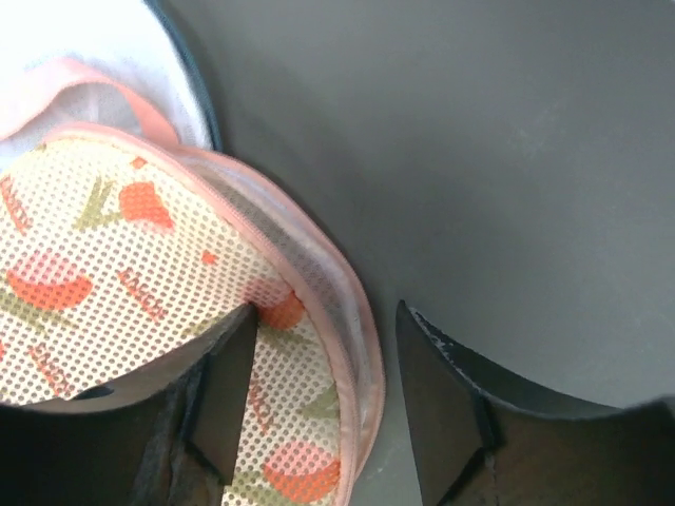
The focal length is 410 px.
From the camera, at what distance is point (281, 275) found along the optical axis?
125mm

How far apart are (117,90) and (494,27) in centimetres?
14.7

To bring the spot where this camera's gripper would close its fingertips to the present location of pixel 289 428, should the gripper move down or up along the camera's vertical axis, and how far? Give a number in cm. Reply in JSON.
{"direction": "down", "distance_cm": 3.6}

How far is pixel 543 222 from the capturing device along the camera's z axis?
13.0 centimetres

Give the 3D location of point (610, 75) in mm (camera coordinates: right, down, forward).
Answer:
(80, -53, 119)

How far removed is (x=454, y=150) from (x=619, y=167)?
0.048 meters

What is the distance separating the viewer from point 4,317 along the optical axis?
142mm

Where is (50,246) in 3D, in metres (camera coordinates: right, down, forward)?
(-0.096, -0.004, 0.137)

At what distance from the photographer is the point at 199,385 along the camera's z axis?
8.5 cm

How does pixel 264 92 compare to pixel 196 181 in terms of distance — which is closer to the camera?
pixel 196 181

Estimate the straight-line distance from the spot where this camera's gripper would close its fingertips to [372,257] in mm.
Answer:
26

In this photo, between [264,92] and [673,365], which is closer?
[673,365]

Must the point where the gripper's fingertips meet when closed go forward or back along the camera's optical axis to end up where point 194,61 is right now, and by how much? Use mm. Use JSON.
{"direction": "forward", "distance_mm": 21}

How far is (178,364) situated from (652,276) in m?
0.133

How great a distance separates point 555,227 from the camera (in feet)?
0.423

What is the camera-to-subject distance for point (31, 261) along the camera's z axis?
13.8 centimetres

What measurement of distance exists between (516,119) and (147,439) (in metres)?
0.130

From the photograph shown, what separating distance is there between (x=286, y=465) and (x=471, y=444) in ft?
0.276

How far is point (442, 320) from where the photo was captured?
14.5 centimetres

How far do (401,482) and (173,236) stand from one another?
12.4 centimetres

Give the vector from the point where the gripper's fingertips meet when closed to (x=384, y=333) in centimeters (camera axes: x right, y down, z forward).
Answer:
(2.1, 0.9, 0.5)

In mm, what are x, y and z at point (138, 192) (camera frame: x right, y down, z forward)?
(-62, -20, 129)

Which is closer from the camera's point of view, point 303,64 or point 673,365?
point 673,365

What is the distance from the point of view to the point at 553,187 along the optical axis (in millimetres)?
128

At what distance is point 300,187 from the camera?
0.522ft
